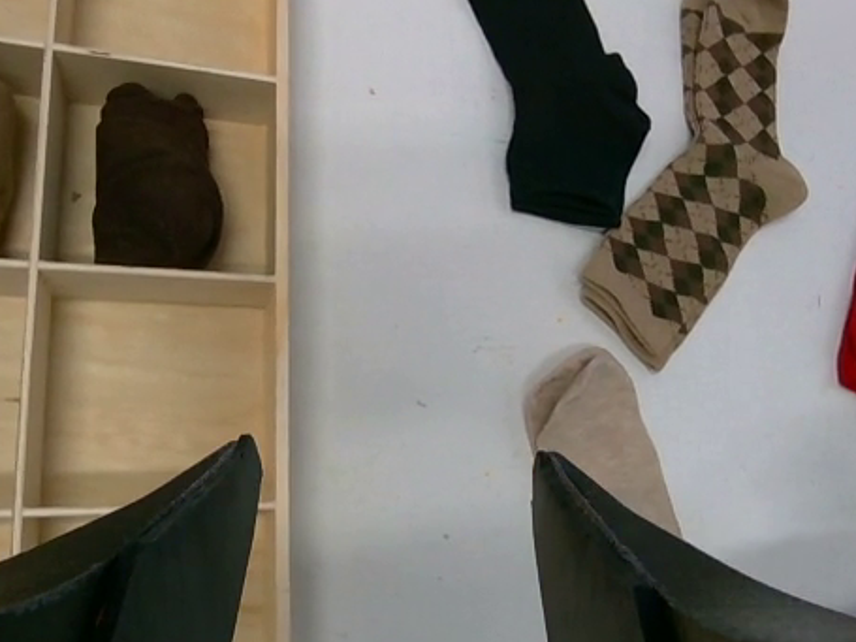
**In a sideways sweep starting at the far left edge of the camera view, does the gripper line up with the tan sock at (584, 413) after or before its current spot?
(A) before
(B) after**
(B)

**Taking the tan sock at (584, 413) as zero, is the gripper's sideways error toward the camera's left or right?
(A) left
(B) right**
(A)

